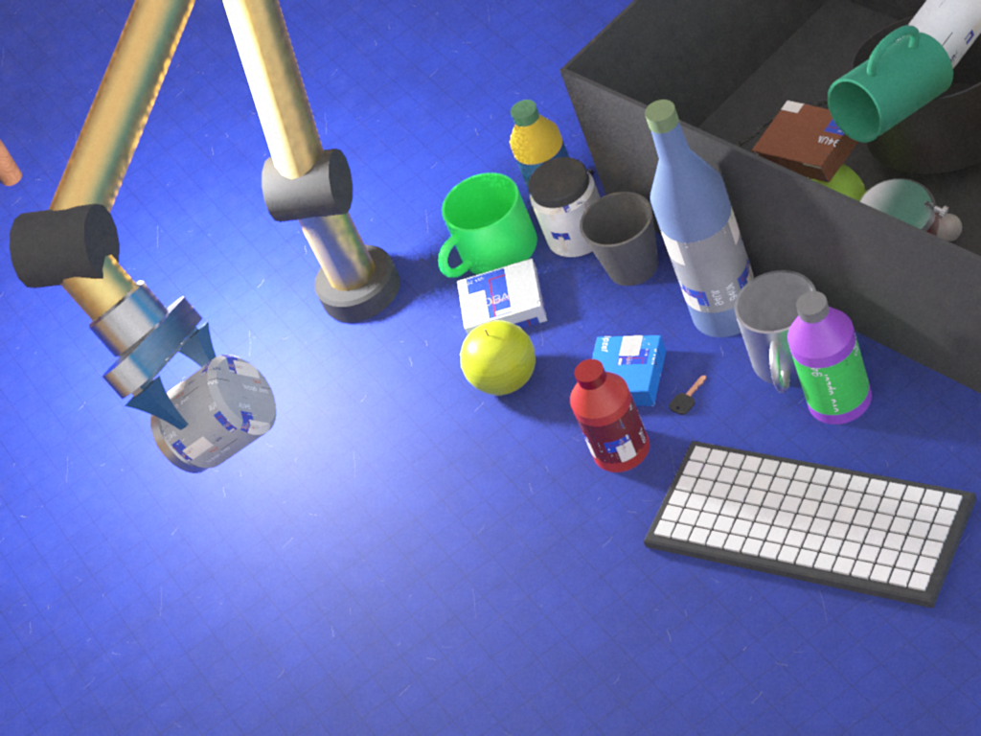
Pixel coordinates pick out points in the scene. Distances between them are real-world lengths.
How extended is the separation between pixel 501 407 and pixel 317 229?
0.29 metres

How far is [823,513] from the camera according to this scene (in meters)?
2.26

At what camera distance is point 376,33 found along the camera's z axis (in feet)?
9.78

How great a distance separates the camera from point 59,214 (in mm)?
2174

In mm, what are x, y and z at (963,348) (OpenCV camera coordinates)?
(464, -19, 2281)

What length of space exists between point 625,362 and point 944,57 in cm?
45.5

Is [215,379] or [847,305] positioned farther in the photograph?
[847,305]

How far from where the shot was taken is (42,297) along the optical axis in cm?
284.1

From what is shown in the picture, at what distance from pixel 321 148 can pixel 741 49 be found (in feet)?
1.69

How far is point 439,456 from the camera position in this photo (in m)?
2.48

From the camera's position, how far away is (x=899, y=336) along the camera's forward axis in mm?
2360

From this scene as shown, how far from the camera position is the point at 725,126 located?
267.3 cm

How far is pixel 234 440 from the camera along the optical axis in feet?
7.22

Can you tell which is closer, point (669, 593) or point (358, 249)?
point (669, 593)

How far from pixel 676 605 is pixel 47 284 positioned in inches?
26.74

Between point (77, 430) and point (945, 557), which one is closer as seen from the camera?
point (945, 557)

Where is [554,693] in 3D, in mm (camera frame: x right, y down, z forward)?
(61, 314, 2241)
